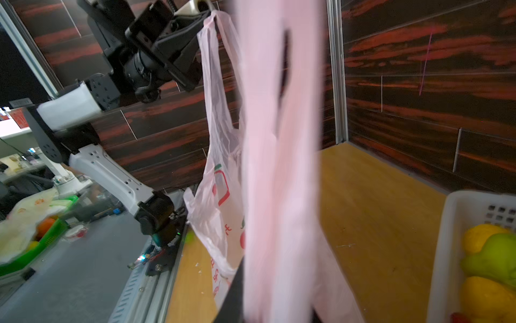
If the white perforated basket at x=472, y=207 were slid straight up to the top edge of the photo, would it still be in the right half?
yes

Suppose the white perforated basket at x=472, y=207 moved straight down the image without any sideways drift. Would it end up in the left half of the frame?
no

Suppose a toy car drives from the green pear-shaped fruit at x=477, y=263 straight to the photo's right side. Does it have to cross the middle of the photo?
no

